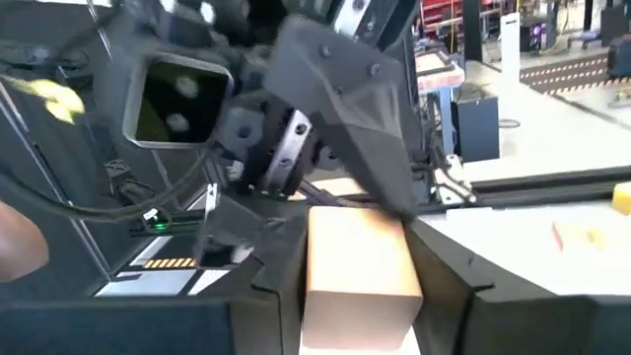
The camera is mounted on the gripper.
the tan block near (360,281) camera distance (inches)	3
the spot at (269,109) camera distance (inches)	6
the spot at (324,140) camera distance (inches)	5
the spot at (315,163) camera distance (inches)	7
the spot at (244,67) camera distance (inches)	6
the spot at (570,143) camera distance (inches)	83
